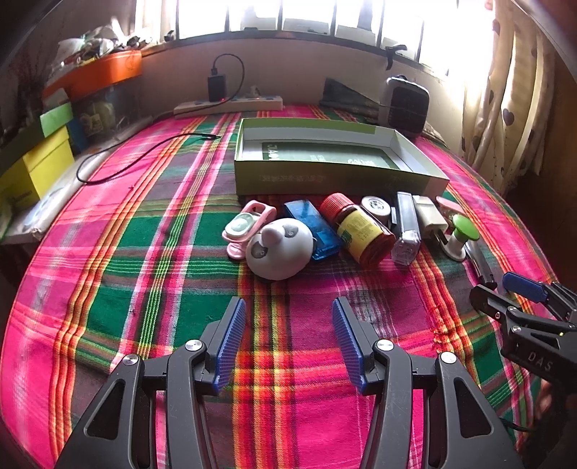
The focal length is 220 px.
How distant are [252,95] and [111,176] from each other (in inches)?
14.83

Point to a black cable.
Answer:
(144, 155)

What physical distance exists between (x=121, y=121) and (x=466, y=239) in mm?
704

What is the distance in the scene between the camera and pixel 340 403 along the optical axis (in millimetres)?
91

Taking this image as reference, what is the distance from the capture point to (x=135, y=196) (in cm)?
19.6

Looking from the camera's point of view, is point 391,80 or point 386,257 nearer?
point 386,257

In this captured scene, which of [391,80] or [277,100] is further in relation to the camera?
[277,100]

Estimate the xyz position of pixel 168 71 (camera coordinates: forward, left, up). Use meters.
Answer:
(0.397, 0.325, 0.472)

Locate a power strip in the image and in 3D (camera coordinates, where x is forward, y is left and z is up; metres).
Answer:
(227, 104), at (0.416, 0.136, 0.316)

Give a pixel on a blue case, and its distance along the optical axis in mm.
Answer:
[315, 225], 155 mm

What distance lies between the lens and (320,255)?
0.480ft

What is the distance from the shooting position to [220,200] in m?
0.194

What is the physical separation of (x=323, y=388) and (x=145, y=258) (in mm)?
151

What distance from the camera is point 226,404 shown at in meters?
0.087

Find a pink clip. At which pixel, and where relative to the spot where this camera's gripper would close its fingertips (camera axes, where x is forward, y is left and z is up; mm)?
(245, 225), offset (12, 27, 48)

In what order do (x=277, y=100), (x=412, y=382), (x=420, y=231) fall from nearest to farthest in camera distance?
(x=412, y=382) → (x=420, y=231) → (x=277, y=100)

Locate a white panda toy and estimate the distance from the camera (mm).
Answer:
(279, 249), 135 mm

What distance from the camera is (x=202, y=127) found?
1.145 feet

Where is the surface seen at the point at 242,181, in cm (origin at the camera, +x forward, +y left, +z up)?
(18.7, 4.0, 5.6)

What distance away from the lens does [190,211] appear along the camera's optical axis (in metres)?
0.182

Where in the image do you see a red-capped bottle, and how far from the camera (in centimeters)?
[362, 231], 13.9 centimeters

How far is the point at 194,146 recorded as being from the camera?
28.1cm

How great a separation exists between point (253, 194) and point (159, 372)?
167 mm
